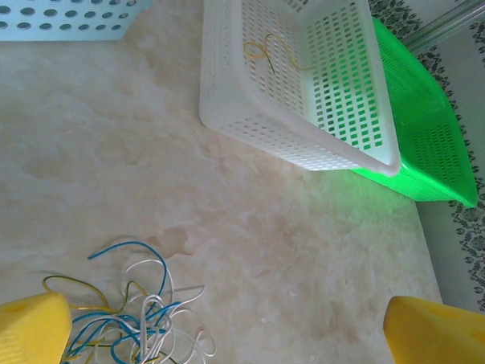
Operator: How far must the fingertips go to be at the white basket at x=323, y=118, in m? Digits only.
Robot: 0.410
